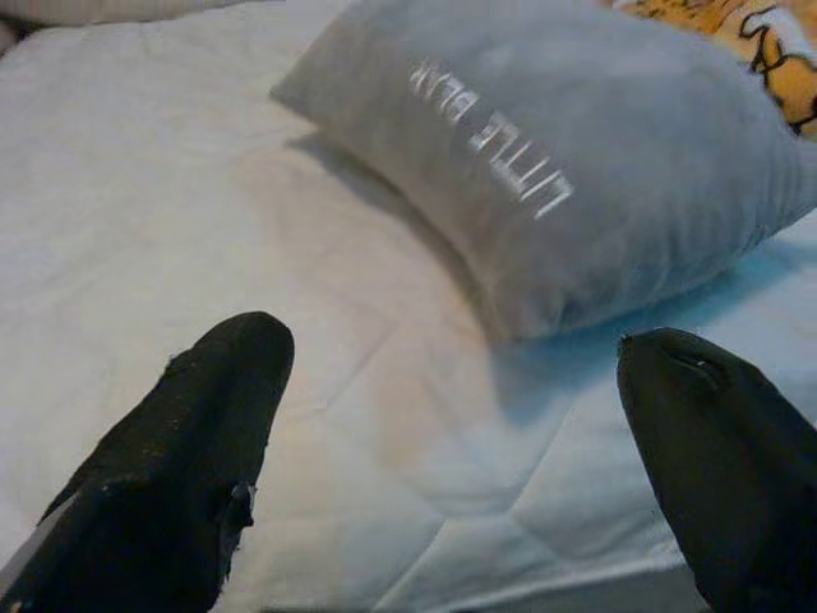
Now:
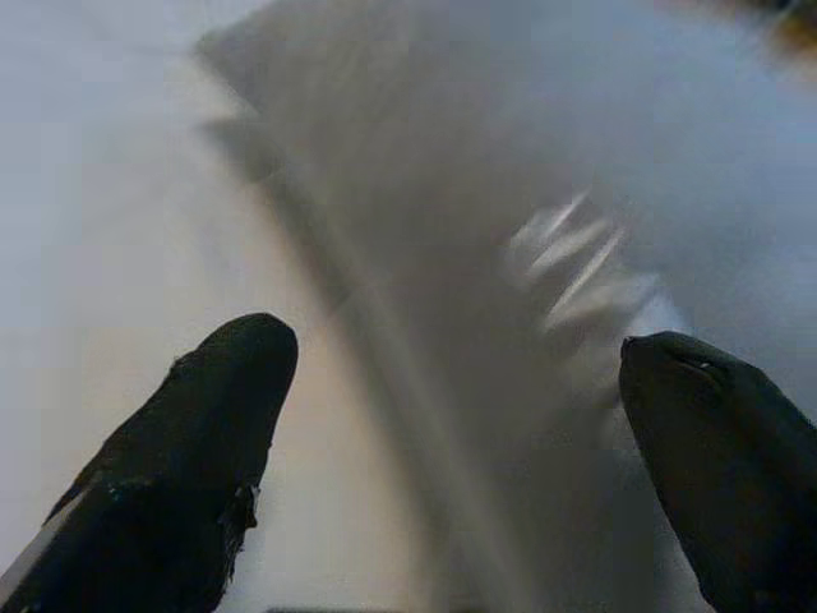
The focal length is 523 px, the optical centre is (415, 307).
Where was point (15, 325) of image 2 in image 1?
[185, 252]
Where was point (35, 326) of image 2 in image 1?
[193, 251]
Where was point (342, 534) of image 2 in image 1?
[323, 318]
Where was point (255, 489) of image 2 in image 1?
on the gripper
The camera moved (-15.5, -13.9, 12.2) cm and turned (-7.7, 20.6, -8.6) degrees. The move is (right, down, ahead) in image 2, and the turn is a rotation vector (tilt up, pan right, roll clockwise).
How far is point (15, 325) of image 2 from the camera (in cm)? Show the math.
Match in image 1: (185, 252)
Lens distortion: small
Corrected for the turn = (185, 252) rotated by (7.7, -20.6, 8.6) degrees = (-87, 90)
Parallax in y = 90 - 325 = -235 px
Pixels from centre = 90 - 307 = -217 px
Depth = (focal length * move down - pixels from centre * move ahead) / parallax = (523 * (-13.9) - (-217) * 12.2) / (-235) = (-7269.7 - (-2647.4)) / (-235) = -4622.3 / (-235) = 19.7 cm
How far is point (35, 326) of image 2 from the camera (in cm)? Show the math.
Match in image 1: (193, 251)
Lens distortion: small
Corrected for the turn = (193, 251) rotated by (7.7, -20.6, 8.6) degrees = (-74, 92)
Parallax in y = 92 - 326 = -234 px
Pixels from centre = 92 - 307 = -215 px
Depth = (focal length * move down - pixels from centre * move ahead) / parallax = (523 * (-13.9) - (-215) * 12.2) / (-234) = (-7269.7 - (-2623)) / (-234) = -4646.7 / (-234) = 19.9 cm
